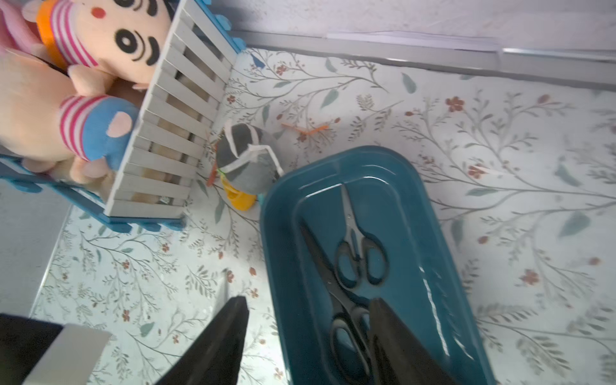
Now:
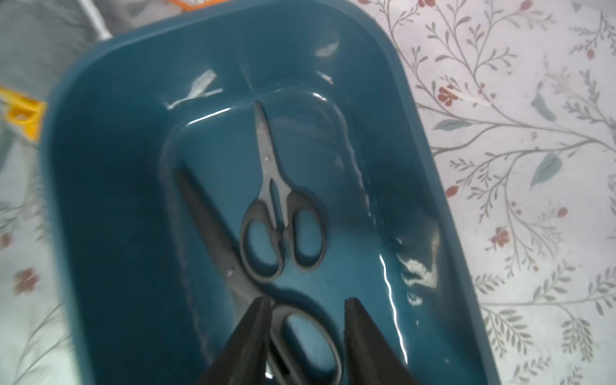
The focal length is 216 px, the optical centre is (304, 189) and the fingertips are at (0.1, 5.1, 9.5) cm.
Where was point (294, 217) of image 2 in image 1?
[366, 252]
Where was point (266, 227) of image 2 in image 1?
[349, 258]
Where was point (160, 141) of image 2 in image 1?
[292, 207]
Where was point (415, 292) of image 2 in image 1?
[450, 311]
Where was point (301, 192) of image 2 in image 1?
[370, 237]
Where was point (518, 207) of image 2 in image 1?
[546, 254]
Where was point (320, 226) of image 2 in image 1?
[383, 259]
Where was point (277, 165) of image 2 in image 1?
[355, 220]
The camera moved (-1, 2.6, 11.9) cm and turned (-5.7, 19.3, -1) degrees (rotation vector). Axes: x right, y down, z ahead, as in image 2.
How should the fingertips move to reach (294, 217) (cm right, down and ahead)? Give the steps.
Same point in image 1: (366, 252)
Lens distortion: small, but non-square pixels can throw off triangulation
Depth by eye ≈ 16.0 cm
Right of the camera ≈ -0.8 cm
Down from the camera ≈ 1.9 cm
Offset = (right, down, depth) - fingertips = (-0.8, 1.9, 16.0) - (0.1, 5.1, 9.5) = (-0.9, -3.2, 6.5) cm
Between the fingers? no
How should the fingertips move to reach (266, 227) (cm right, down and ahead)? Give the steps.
Same point in image 1: (349, 258)
Lens distortion: small
Corrected for the turn = (349, 258) rotated by (5.7, -19.3, 1) degrees = (274, 234)
Shift in x = 274 - 266 = 8 px, too small to triangulate
Depth by eye ≈ 15.9 cm
Right of the camera = (x - centre x) · depth / focal length = (266 - 304) · 15.9 / 216 = -2.8 cm
Down from the camera = (y - centre y) · depth / focal length = (227 - 189) · 15.9 / 216 = 2.8 cm
Offset = (right, down, depth) - fingertips = (-2.8, 2.8, 15.9) - (0.1, 5.1, 9.5) = (-2.9, -2.3, 6.4) cm
Between the fingers? no
